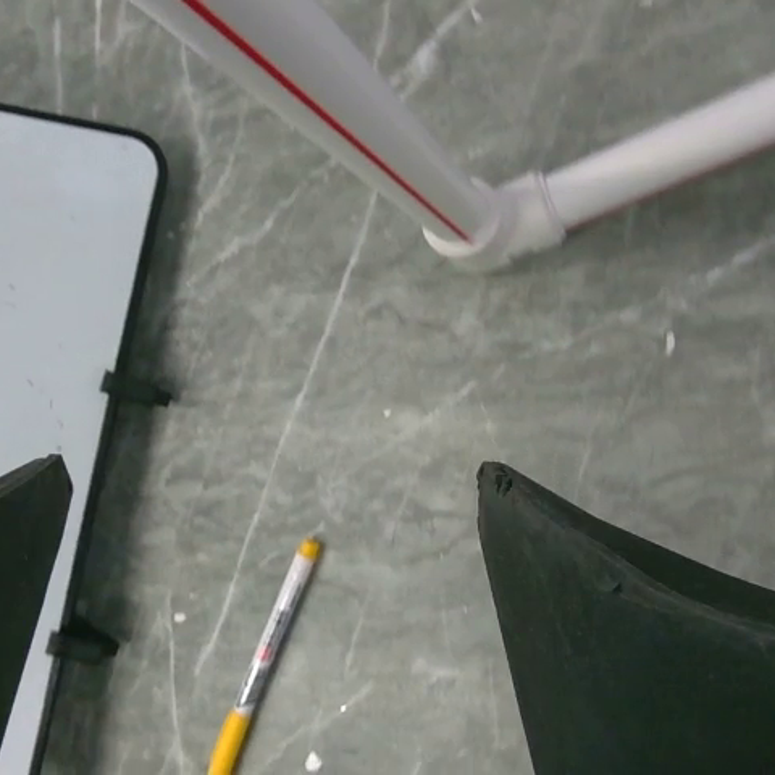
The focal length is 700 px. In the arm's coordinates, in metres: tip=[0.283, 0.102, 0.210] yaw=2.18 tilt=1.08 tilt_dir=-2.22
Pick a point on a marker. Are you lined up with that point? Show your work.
Marker: at (302, 565)
Going straight down, the gripper lands at: (504, 469)
Error right in the picture ≈ -0.101 m
Error up in the picture ≈ -0.049 m
Picture right, in the arm's axes = (cos(yaw), sin(yaw)) = (cos(2.18), sin(2.18)) = (-0.572, 0.820)
Picture up, in the arm's axes = (-sin(yaw), cos(yaw)) = (-0.820, -0.572)
Move = error right × picture right + error up × picture up = -0.101 × (-0.572, 0.820) + (-0.049) × (-0.820, -0.572) = (0.098, -0.055) m
Goal = tip + move = (0.283, 0.102) + (0.098, -0.055) = (0.381, 0.047) m
Length of the move = √(0.098² + (-0.055)²) = 0.112 m
Lined up (within 0.02 m)? 0.112 ≥ 0.02, so no
